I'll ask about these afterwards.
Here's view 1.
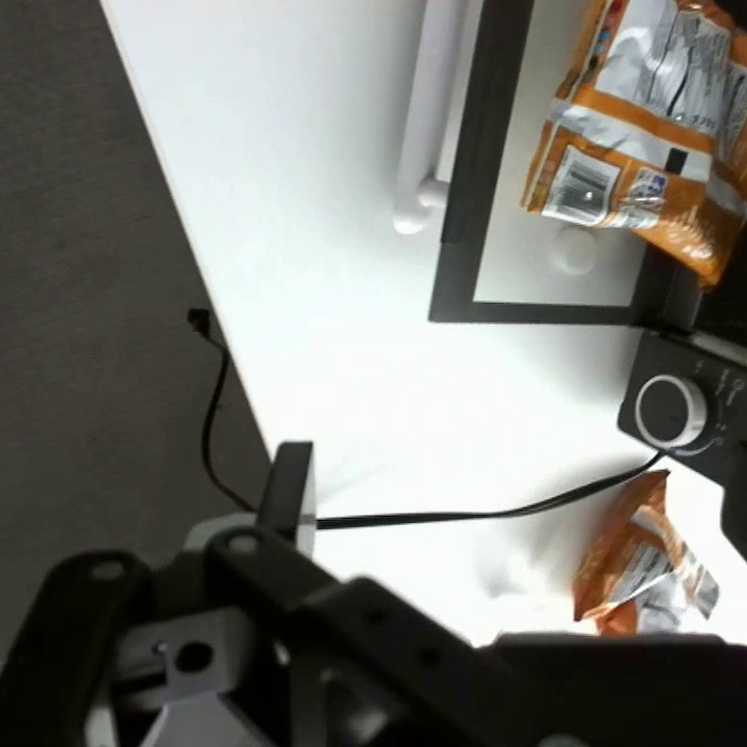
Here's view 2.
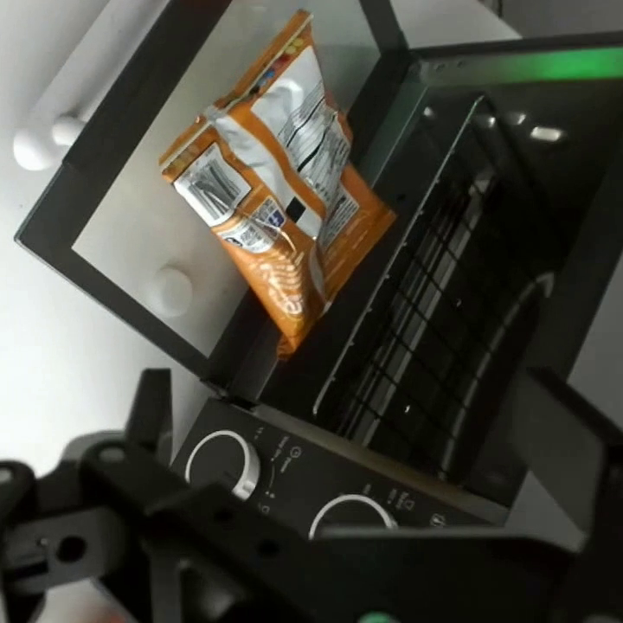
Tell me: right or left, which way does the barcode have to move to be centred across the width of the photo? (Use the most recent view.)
right
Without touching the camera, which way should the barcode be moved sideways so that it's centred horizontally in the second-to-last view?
left
